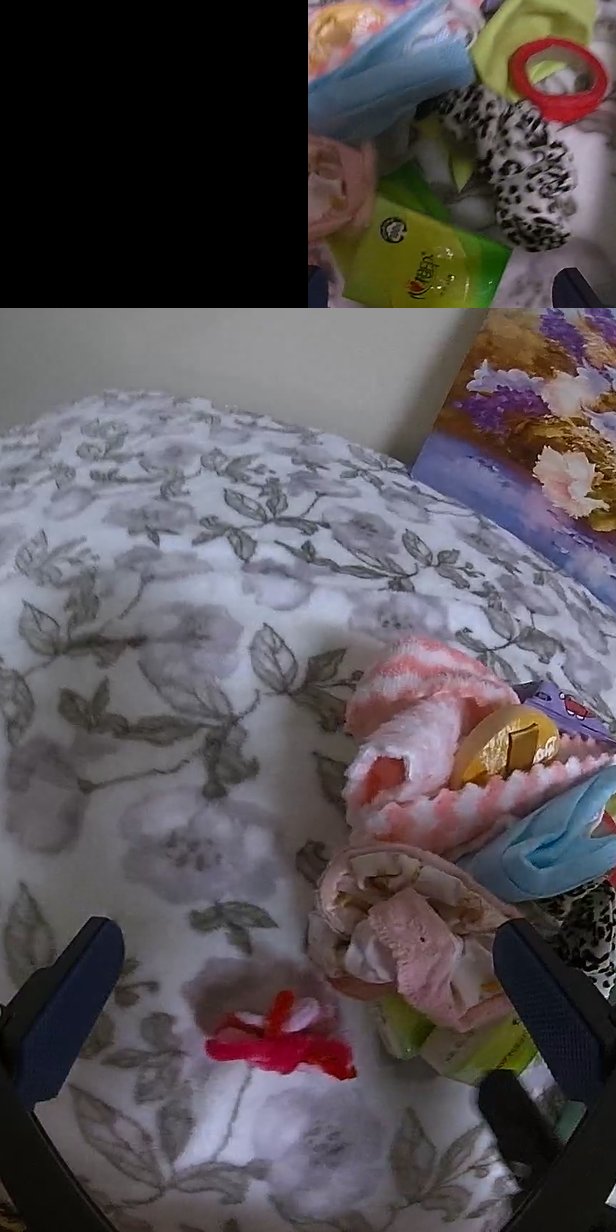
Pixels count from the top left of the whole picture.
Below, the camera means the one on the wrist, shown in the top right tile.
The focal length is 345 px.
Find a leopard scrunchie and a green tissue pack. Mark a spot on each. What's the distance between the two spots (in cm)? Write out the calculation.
Leopard scrunchie: pixel (519, 167), depth ≈ 13.4 cm
Green tissue pack: pixel (424, 275), depth ≈ 14.2 cm
Difference in the image plane ≈ 5.9 cm
Depth difference = 14.2 − 13.4 = 0.8 cm
Total distance = √(difference in the image plane² + depth difference²) = √(5.9² + 0.8²) = 6.0 cm
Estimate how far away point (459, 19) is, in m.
0.160
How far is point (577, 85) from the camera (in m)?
0.202
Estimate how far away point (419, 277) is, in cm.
14.2
